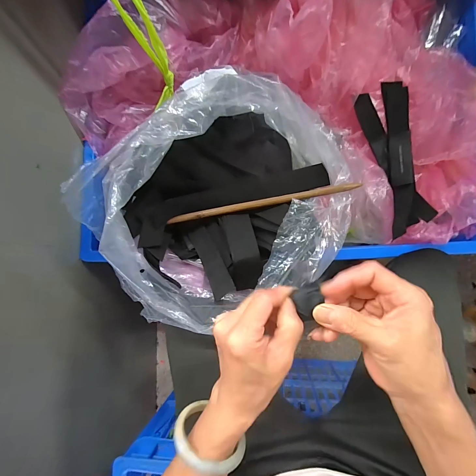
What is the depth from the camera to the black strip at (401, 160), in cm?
51.7
